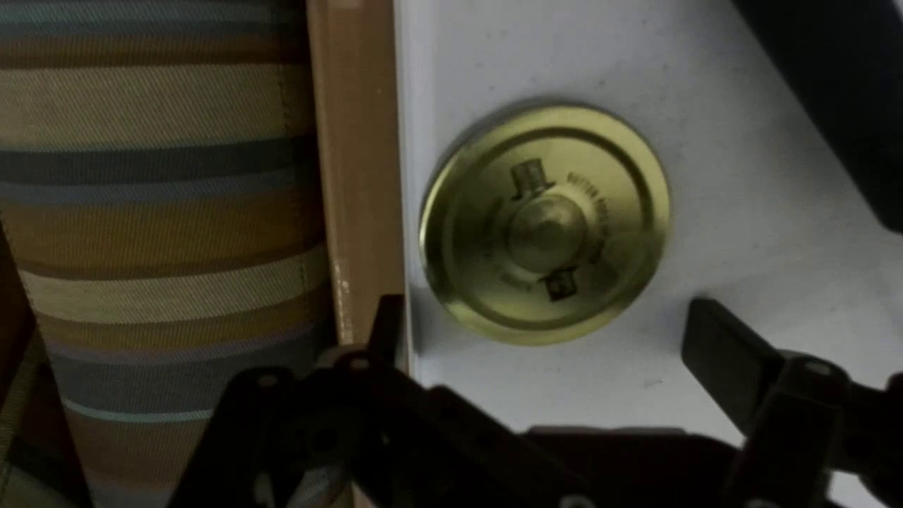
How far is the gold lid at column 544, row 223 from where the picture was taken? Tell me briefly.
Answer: I'd say 5.3 inches.
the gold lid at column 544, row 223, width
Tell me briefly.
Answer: Roughly 2.6 inches.
